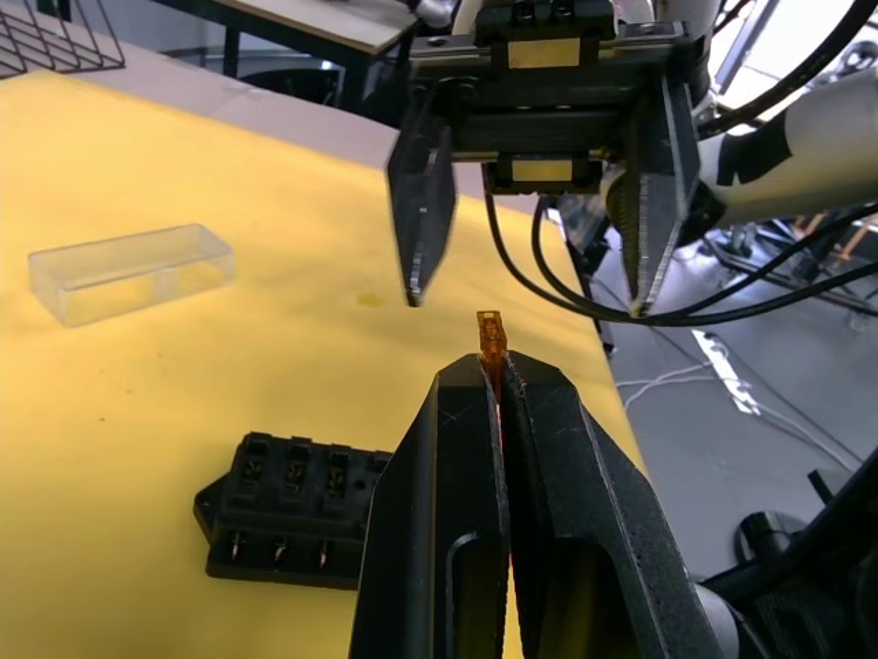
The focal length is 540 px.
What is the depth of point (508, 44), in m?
0.141
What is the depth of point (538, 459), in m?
0.066
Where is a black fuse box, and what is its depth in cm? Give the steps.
Position in the image: (284, 518)
Edges: (279, 580), (297, 439)
Size in the image = sqrt((297 - 279)**2 + (580 - 439)**2) = 142 px
Actual size ~ 4.8 cm
Depth = focal length * actual size / size in the image = 540 * 4.8 / 142 = 18.3 cm
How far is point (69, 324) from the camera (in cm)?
24.9
